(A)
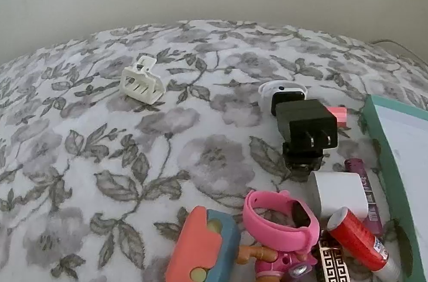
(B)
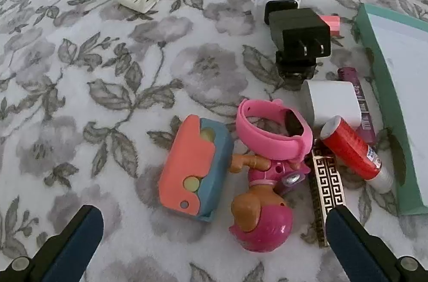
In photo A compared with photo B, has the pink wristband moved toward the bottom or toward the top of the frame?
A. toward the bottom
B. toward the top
A
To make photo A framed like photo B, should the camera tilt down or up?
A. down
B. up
A
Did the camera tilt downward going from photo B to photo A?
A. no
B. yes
A
